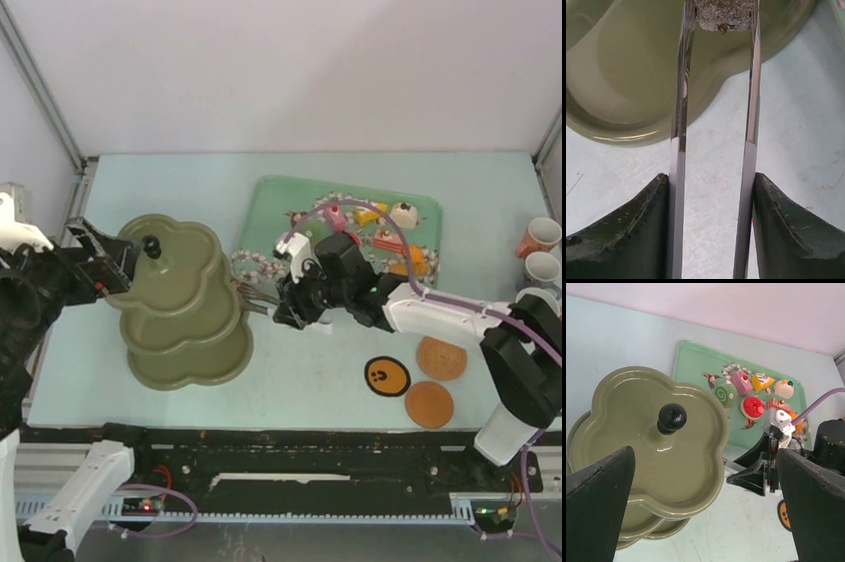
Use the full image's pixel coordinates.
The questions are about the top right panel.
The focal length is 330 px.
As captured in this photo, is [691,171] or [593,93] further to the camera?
[593,93]

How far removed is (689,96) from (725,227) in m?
0.100

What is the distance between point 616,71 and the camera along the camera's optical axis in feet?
0.879

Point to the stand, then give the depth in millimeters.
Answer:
[615,88], 266 millimeters

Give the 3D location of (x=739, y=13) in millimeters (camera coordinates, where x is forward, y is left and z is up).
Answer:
(166, -17, 64)

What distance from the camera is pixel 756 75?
0.170 meters

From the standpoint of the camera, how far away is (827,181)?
0.728ft

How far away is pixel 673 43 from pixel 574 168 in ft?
0.439

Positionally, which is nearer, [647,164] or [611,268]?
[611,268]

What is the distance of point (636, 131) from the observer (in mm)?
251

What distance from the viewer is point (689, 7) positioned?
0.168 metres

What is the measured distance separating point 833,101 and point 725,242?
126 mm

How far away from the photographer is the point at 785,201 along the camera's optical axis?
0.106 meters

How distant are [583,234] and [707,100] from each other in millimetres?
173

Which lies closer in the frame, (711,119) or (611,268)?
(611,268)

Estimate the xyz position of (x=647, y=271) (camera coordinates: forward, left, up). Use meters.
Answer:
(0.106, 0.019, -0.043)

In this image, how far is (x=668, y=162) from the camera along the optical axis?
0.255 m

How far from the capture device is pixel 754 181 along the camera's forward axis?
5.80 inches
